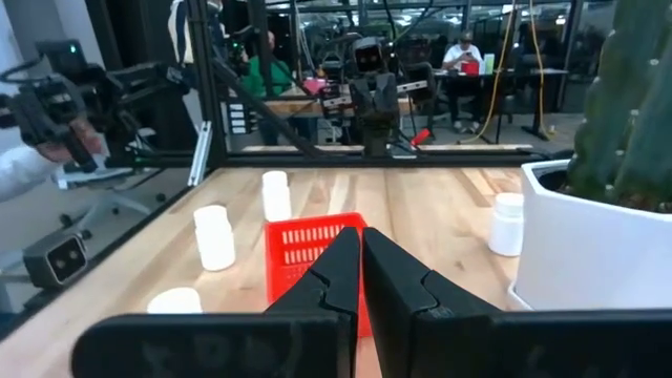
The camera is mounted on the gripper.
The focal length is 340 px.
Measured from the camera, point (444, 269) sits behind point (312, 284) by 33.2 centimetres.
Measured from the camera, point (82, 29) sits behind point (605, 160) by 291.0 centimetres.
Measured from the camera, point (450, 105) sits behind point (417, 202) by 325.9 centimetres.
